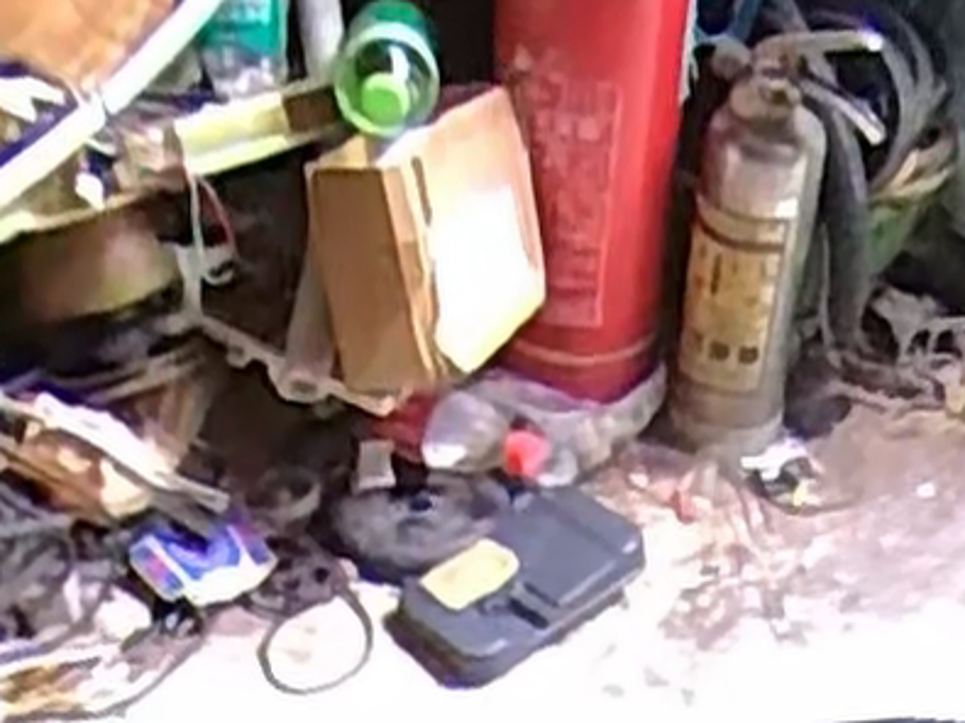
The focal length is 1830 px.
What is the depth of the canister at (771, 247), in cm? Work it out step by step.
Edge pixels: (807, 32), (694, 451)
Real span ≈ 32.5 cm
Apparent span = √((807 − 694)² + (451 − 32)²) = 434 px
Depth = focal length × real span / apparent span = 1830 × 32.5 / 434 = 137.0 cm
